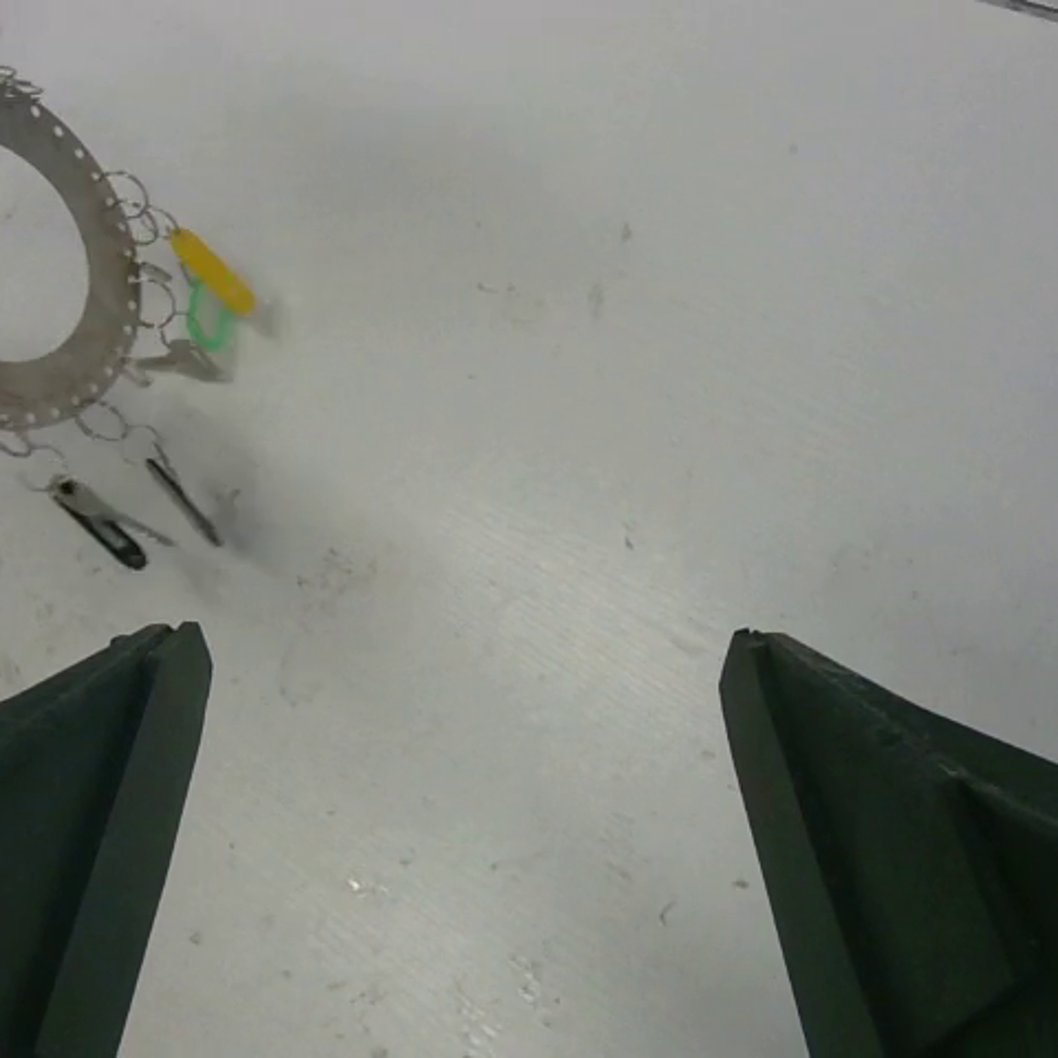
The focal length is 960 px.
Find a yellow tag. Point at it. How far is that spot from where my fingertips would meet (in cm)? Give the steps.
Where the fingertips would meet: at (463, 645), depth ~ 14.9 cm
Yellow tag: at (199, 258), depth ~ 45.8 cm
Ahead = object depth - fingertip depth = 45.8 - 14.9 = 30.9 cm
Right of the fingertips ~ -13.3 cm
Down from the fingertips ~ -14.7 cm
Distance = sqrt(ahead**2 + right**2 + down**2) = sqrt(30.9**2 + (-13.3)**2 + (-14.7)**2) = 36.7 cm
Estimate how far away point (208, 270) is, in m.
0.46
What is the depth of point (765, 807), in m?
0.13
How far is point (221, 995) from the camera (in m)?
0.38
